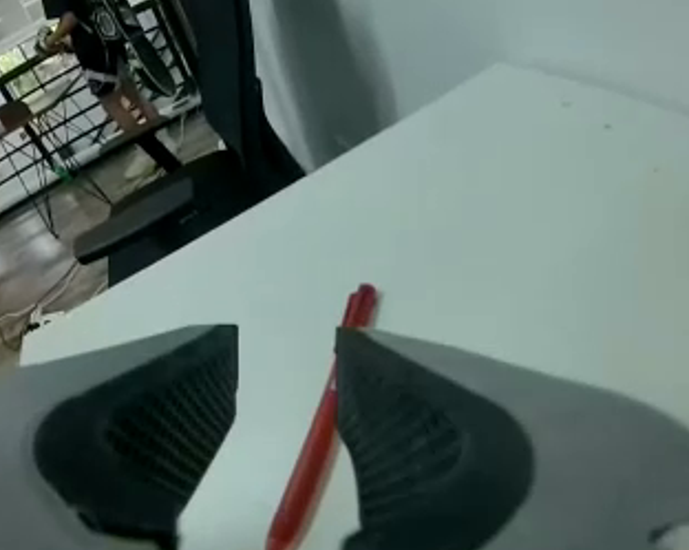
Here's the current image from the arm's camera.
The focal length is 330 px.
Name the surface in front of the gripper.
A plain white tabletop
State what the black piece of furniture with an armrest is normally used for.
It is normally used for sitting on.
distance from camera to the point at 277,286?
approx. 24.3 centimetres
How much more remote from the camera is the point at 182,299 than the red pen at pixel 316,438?
approx. 7.2 centimetres
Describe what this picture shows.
A gripper's two dark-tipped fingers are over a white table with a red pen on it, with a black chair and a person in the background.
Has the point at 581,118 got more than 57 centimetres of space between it and the camera?
no
The point at 531,336: less than 8 centimetres from camera?
no
